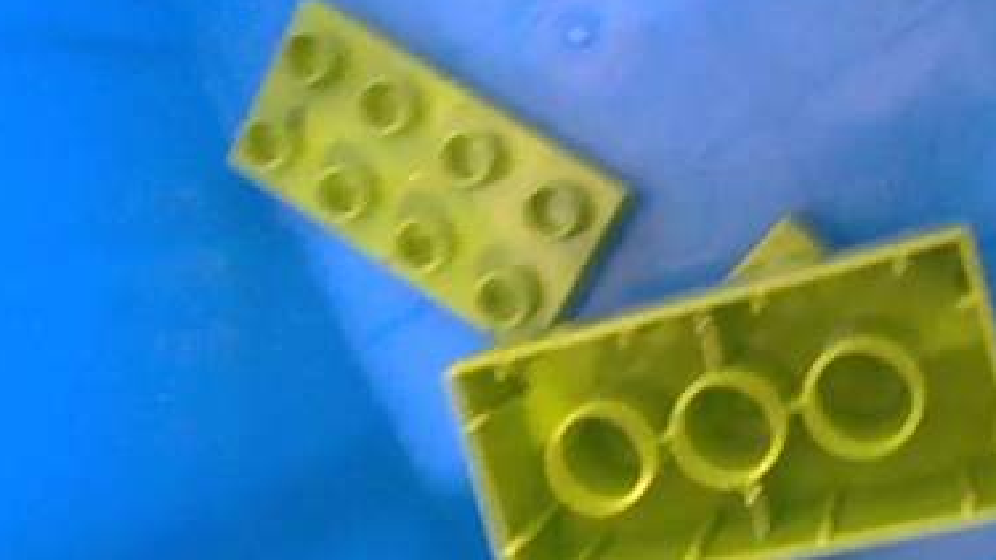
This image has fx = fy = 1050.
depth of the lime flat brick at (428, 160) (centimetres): 16.8
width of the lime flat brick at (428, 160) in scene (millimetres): 32
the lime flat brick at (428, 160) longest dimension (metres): 0.063
